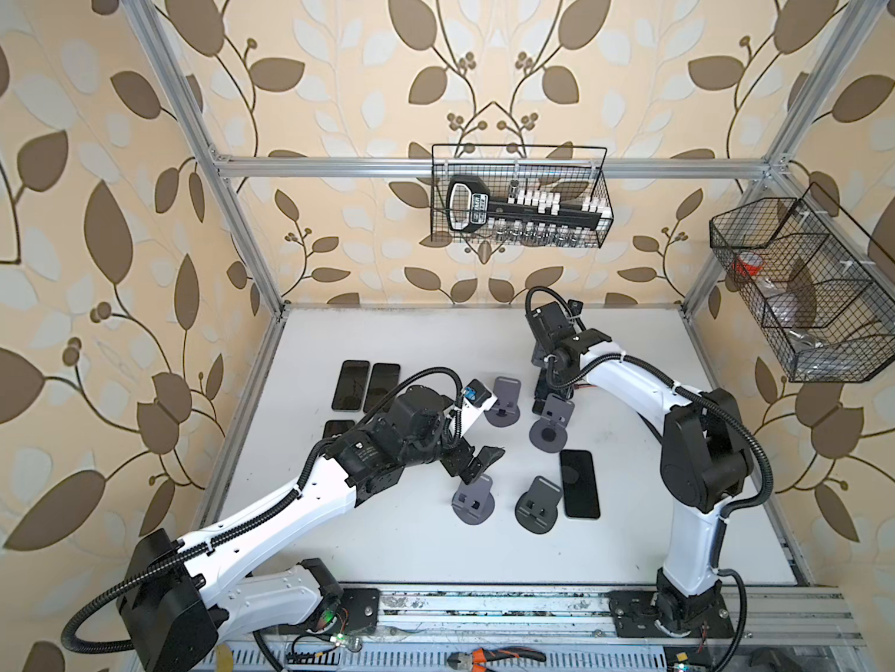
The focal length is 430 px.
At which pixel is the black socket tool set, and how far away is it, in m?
(471, 207), 0.862 m
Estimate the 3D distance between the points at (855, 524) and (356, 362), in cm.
104.1
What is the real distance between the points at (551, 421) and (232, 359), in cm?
75.6
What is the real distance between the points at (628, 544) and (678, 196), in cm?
77.4
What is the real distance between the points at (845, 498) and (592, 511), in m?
0.437
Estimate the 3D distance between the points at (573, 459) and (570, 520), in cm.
13.0
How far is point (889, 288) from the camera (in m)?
0.679
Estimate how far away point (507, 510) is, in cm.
87.1
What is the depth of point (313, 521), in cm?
49.8
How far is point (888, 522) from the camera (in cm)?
69.1
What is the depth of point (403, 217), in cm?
103.8
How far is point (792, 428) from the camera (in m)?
0.889
